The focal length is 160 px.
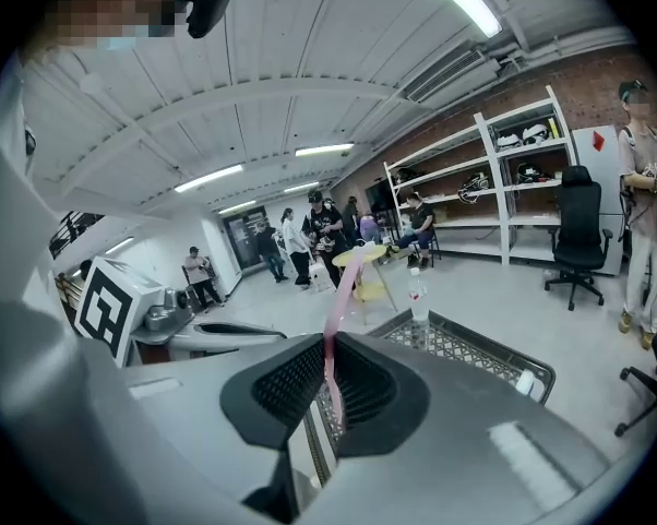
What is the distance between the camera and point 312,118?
2147 millimetres

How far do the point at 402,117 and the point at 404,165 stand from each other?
1090mm

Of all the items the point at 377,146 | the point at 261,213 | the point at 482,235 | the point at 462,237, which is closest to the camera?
the point at 482,235

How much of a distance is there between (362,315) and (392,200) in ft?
8.914

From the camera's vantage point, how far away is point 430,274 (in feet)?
7.172

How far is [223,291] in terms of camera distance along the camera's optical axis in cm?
421.2

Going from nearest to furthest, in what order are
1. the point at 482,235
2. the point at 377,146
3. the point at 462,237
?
the point at 482,235, the point at 462,237, the point at 377,146

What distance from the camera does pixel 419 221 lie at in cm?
241.5

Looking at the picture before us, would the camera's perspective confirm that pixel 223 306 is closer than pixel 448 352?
No

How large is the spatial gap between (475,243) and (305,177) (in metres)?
5.055

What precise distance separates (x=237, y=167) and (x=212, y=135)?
64.8 centimetres

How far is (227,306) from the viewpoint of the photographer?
3644 mm

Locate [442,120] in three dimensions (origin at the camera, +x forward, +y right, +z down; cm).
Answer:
(196.5, 200.8, -248.7)

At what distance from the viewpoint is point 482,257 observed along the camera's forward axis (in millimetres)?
1990

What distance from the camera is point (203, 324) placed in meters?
0.155

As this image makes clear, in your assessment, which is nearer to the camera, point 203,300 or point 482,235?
point 482,235

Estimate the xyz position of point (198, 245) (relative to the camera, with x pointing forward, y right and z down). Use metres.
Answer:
(3.879, -3.609, -0.451)

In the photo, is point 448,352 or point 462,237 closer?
point 448,352

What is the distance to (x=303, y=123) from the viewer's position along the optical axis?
2.242 metres

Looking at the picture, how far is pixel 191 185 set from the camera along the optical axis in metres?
2.079

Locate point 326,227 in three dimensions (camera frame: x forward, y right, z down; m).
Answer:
(2.000, -0.021, -0.430)

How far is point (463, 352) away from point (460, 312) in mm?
1271

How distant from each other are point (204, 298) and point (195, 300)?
2.029ft
